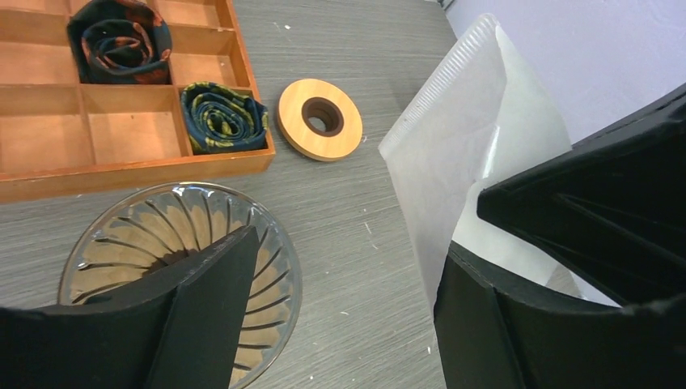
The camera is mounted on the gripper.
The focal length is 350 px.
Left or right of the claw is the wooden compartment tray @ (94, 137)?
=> Left.
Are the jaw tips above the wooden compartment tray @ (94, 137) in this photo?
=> No.
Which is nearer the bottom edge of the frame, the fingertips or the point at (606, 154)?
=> The fingertips.
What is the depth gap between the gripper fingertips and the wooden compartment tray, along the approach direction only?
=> Around 0.191m.
